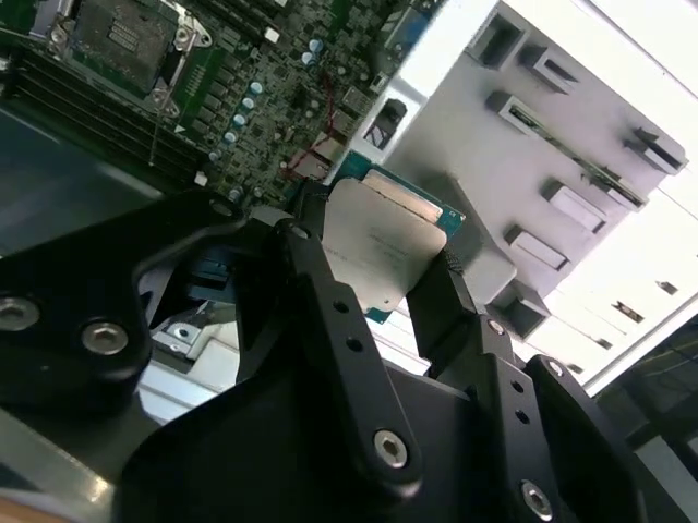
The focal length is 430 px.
Q: What distance is the cpu at (380, 241) from the camera at? Measure in inches. Use a full sentence.
A: From where the picture was taken, the cpu at (380, 241) is about 5.8 inches away.
Q: How far is the spot at (105, 95) beyond the spot at (125, 255) as seen from the camera? Measure in inches. Use a full sentence.
A: Relative to the camera, the spot at (105, 95) is deeper than the spot at (125, 255) by 9.0 inches.
Q: Which sits closer to the camera, the spot at (671, 185) or the spot at (375, 403), in this frame? Use a full sentence.
A: Between the spot at (671, 185) and the spot at (375, 403), the one more in the foreground is the spot at (375, 403).
Q: how far apart the spot at (517, 495) and the cpu at (380, 241)
Measure in inches. Use a full sentence.
A: The spot at (517, 495) and the cpu at (380, 241) sit about 3.6 inches from each other.
Q: 5 inches: is the spot at (517, 495) farther than that from the camera? Yes or no?
A: no
Q: If you measured straight from the spot at (105, 95) to the spot at (325, 317) with a ruler, what would you get? Measure in inches. Use a full sentence.
A: The distance from the spot at (105, 95) to the spot at (325, 317) is 12.2 inches.
